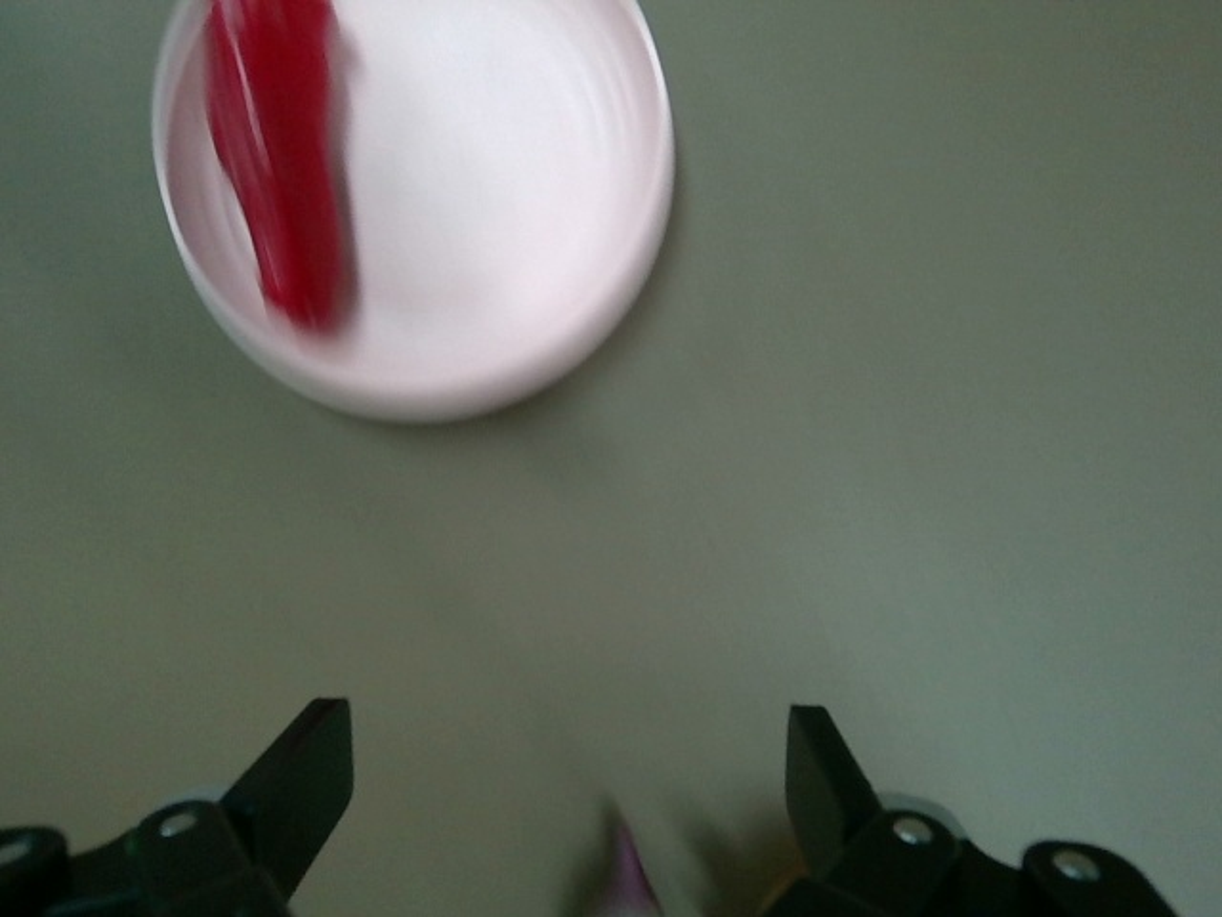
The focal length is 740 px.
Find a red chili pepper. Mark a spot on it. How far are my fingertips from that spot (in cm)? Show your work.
Where the fingertips would meet: at (570, 746), depth ≈ 16.4 cm
Red chili pepper: at (270, 75), depth ≈ 26.9 cm
Ahead = object depth - fingertip depth = 26.9 - 16.4 = 10.5 cm
Right of the fingertips ≈ -11.7 cm
Down from the fingertips ≈ -20.6 cm
Straight-line distance = √(ahead² + right² + down²) = √(10.5² + (-11.7)² + (-20.6)²) = 25.9 cm
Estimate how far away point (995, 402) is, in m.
0.300
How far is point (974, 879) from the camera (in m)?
0.101
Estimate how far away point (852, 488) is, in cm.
30.4
